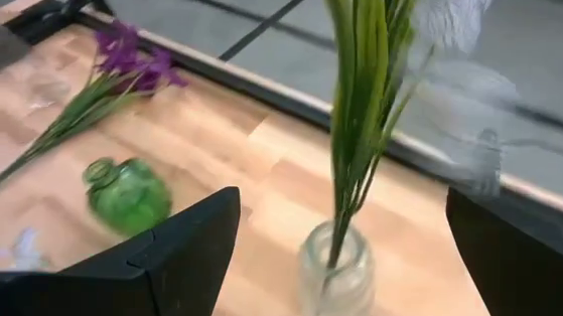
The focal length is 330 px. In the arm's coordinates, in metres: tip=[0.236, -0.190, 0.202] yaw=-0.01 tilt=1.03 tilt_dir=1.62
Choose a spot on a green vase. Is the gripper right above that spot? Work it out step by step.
Green vase: at (128, 194)
Spot straight below the gripper: (355, 306)
Gap right in the picture ≈ -0.204 m
Gap up in the picture ≈ 0.099 m
Picture right, in the arm's axes = (cos(yaw), sin(yaw)) = (cos(-0.01), sin(-0.01)) = (1.000, -0.010)
Picture up, in the arm's axes = (-sin(yaw), cos(yaw)) = (0.010, 1.000)
Move = gap right × picture right + gap up × picture up = -0.204 × (1.000, -0.010) + 0.099 × (0.010, 1.000) = (-0.203, 0.101) m
Goal = tip + move = (0.236, -0.190) + (-0.203, 0.101) = (0.033, -0.089) m
Distance to move = √((-0.203)² + 0.101²) = 0.227 m
Lined up (within 0.02 m)? 0.227 ≥ 0.02, so no
